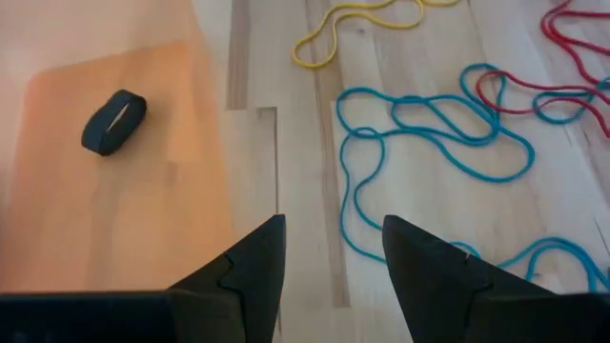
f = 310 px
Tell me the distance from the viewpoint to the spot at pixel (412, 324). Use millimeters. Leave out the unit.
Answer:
84
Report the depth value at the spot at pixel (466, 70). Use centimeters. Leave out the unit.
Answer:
25.4
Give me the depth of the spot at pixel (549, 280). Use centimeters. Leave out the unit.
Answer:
18.9
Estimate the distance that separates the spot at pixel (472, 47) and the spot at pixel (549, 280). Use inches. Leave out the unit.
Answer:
7.5
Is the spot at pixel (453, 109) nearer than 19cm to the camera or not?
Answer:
no
